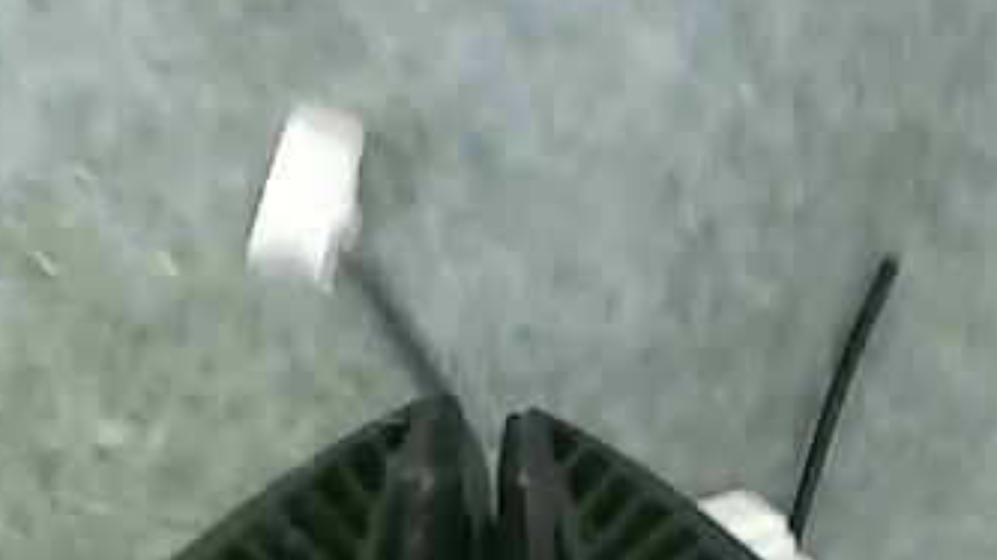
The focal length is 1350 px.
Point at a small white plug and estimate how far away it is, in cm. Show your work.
Pixel: (303, 229)
Edge pixels: (294, 273), (335, 111)
Size in pixels = sqrt((335 - 294)^2 + (273 - 111)^2) = 167 px
True size: about 3.4 cm
Distance from the camera = focal length * true size / size in pixels = 1350 * 3.4 / 167 = 27.5 cm
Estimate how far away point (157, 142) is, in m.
0.262
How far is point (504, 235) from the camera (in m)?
0.288
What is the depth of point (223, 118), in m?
0.266
